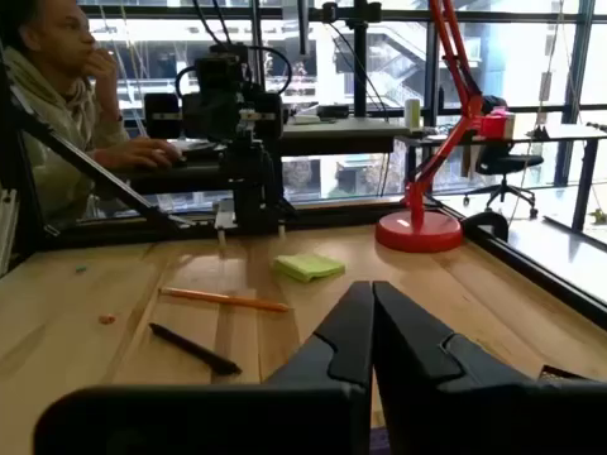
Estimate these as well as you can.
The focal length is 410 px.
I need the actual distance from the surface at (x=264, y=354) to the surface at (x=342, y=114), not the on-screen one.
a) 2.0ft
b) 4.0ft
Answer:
b
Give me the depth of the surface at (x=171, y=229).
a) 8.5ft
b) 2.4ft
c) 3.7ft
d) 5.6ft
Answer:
b
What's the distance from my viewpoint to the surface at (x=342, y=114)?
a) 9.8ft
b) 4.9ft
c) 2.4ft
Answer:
b
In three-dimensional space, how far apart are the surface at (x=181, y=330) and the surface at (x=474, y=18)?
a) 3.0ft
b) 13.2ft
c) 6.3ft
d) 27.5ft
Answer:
b
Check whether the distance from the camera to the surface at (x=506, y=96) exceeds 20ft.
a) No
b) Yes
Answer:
a
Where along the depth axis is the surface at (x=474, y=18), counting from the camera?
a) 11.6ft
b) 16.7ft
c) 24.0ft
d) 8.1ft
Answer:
a
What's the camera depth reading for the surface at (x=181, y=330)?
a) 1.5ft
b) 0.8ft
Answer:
a
